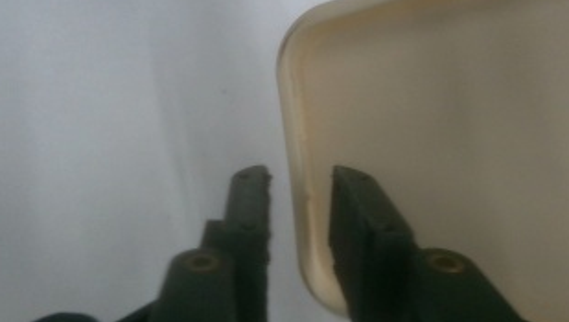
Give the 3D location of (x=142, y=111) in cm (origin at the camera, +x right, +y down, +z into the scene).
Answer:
(-5.6, -2.0, 15.6)

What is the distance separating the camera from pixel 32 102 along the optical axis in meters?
0.142

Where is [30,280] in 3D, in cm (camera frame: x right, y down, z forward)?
(-8.5, 4.0, 12.7)

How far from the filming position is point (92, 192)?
0.141m

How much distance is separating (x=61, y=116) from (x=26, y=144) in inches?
0.61

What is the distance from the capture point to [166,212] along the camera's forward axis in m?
0.149

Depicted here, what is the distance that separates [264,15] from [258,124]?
2.16 inches

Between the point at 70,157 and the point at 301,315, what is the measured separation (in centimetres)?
10.6

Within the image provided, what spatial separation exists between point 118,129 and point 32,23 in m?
0.054

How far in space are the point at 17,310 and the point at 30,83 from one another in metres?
0.081

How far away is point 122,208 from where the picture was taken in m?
0.143

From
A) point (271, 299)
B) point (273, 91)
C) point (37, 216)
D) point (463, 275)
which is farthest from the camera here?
point (273, 91)

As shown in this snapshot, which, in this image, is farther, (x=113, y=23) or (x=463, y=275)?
(x=113, y=23)

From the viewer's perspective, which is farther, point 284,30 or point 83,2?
point 284,30

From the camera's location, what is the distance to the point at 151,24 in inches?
6.59

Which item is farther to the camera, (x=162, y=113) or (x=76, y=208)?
(x=162, y=113)

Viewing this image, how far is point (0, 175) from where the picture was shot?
0.132 m

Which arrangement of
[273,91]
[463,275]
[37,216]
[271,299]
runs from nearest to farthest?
[463,275] → [37,216] → [271,299] → [273,91]

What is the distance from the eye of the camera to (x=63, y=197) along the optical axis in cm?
13.7

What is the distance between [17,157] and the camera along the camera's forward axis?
0.445ft

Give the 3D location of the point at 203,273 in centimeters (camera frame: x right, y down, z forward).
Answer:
(-1.4, 1.9, 6.8)

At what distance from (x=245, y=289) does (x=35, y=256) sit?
0.094 metres

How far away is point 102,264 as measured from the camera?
0.136m
